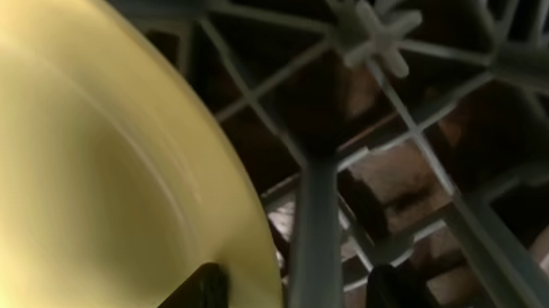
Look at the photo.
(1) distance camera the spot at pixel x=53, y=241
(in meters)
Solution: 0.103 m, roughly.
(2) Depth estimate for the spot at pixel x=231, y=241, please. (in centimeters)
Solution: Estimated at 9.0 cm.
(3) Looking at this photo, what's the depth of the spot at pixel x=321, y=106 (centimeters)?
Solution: I'd estimate 15.4 cm.
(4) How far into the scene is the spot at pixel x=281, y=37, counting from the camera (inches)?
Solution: Roughly 5.8 in from the viewpoint.
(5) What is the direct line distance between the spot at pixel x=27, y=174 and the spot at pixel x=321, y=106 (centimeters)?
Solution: 9.3 cm
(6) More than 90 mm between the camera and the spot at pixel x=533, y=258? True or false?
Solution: true
